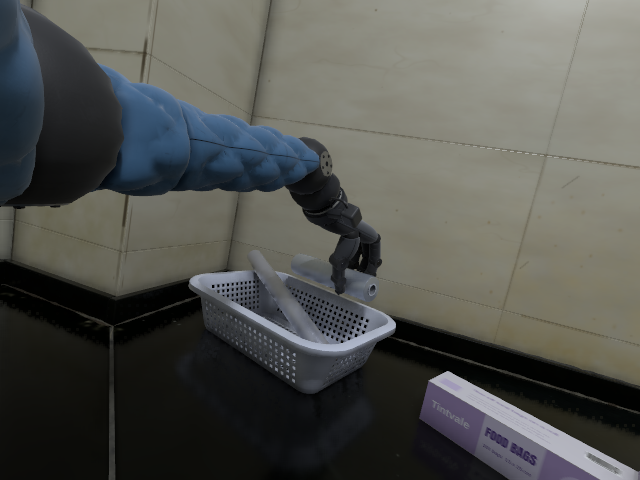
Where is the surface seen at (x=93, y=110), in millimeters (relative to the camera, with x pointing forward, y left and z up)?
(150, 102, 59)

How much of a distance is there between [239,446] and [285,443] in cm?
4.7

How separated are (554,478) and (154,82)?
70.5 centimetres

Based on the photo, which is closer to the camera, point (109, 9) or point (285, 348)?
point (285, 348)

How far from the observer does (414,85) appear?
66.5cm

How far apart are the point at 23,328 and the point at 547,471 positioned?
0.664 metres

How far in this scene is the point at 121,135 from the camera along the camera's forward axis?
17.2 centimetres

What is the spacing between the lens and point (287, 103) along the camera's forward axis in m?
0.748

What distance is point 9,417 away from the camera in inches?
12.22

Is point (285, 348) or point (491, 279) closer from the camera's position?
point (285, 348)

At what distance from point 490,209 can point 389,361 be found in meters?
0.347

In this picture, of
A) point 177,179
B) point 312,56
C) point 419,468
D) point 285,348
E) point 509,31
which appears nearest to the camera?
point 177,179

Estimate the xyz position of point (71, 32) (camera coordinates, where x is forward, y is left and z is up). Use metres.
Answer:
(0.523, 0.393, 0.328)

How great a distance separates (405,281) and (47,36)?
2.140 feet

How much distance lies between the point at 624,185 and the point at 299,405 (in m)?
0.650

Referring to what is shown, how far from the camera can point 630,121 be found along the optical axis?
0.566 metres

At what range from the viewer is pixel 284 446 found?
0.342m

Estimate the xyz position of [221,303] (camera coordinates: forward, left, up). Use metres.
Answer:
(0.480, 0.143, -0.092)

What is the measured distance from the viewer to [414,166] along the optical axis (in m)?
0.675

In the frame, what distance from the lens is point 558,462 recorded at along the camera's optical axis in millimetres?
328

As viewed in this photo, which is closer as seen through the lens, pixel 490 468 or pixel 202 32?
pixel 490 468

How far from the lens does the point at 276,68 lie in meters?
0.751

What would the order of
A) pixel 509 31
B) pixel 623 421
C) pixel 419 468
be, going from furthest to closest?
1. pixel 509 31
2. pixel 623 421
3. pixel 419 468
